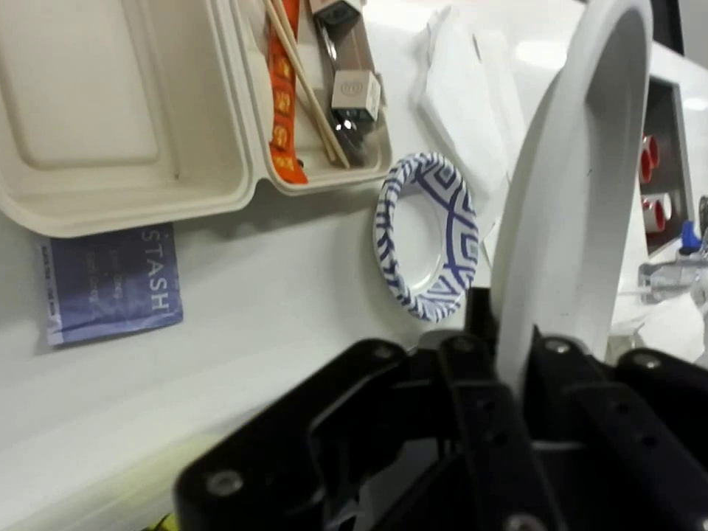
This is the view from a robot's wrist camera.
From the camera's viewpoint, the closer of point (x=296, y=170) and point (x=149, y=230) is point (x=149, y=230).
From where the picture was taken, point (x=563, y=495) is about 3.3 inches away.
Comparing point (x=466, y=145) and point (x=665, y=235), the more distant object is point (x=665, y=235).
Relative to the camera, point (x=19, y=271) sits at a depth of 11.2 inches.
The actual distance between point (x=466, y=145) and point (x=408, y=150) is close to 3.4 inches.
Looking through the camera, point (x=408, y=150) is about 20.9 inches away.
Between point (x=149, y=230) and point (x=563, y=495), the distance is 11.8 inches.
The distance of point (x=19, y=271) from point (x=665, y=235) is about 52.9 inches.
